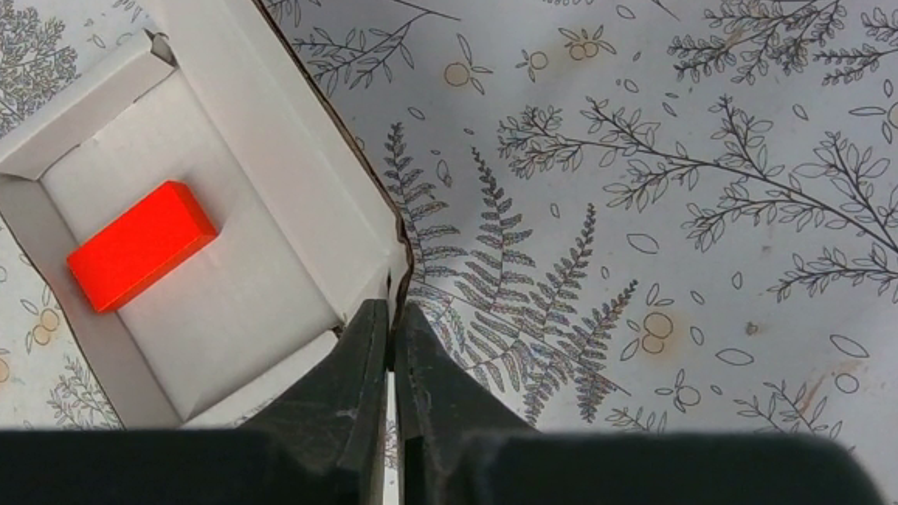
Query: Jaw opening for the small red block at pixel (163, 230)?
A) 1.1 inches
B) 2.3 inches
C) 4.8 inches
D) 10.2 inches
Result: A) 1.1 inches
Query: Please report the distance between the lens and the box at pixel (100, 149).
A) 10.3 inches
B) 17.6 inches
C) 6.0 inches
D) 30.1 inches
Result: A) 10.3 inches
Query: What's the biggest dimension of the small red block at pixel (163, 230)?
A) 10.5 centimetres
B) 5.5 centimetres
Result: B) 5.5 centimetres
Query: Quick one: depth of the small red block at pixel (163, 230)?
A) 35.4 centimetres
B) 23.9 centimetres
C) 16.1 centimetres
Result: B) 23.9 centimetres
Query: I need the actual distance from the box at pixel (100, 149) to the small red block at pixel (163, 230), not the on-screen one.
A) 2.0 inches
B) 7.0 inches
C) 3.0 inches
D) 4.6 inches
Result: A) 2.0 inches
